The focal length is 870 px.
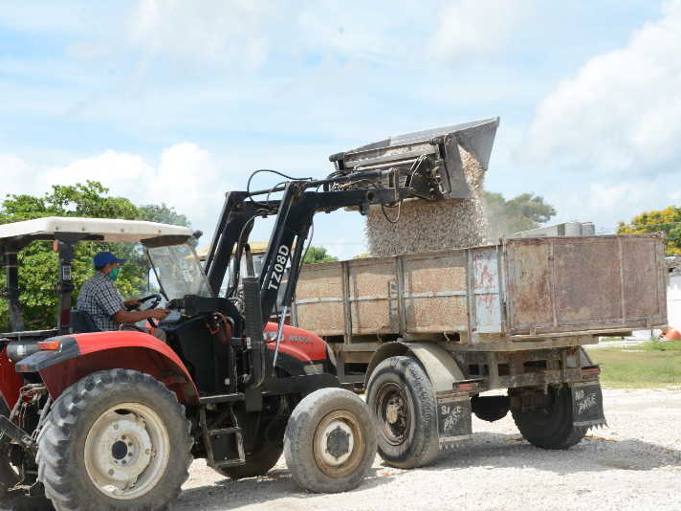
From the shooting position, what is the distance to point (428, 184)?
10.5m

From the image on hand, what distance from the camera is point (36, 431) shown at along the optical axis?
6.61 m

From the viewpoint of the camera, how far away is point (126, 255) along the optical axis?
7.53 m

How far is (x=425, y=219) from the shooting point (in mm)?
10933

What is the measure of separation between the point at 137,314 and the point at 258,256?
4.77 m

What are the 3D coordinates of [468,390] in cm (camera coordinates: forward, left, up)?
(910, -133, -141)

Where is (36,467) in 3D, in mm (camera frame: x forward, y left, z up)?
(6969, 2425, -1692)

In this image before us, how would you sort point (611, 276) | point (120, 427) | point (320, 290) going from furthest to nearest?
1. point (320, 290)
2. point (611, 276)
3. point (120, 427)

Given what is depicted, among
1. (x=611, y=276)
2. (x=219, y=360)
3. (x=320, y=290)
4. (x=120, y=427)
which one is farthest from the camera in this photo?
(x=320, y=290)

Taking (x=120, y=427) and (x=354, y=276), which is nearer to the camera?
(x=120, y=427)

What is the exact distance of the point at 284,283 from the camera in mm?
10662

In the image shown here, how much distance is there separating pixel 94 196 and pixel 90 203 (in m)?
0.25

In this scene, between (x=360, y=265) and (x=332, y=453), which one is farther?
(x=360, y=265)

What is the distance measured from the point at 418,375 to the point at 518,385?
3.57ft

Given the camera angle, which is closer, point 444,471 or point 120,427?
point 120,427

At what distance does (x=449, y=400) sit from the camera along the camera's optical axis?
354 inches

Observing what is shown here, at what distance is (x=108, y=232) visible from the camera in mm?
7127

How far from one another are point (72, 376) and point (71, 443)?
24.4 inches

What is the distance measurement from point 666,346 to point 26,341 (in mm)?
24832

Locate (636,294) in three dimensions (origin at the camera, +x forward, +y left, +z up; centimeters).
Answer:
(946, -320, -42)

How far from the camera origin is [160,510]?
22.1 feet

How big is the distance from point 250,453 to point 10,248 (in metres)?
3.01

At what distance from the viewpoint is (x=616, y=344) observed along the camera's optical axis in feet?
103
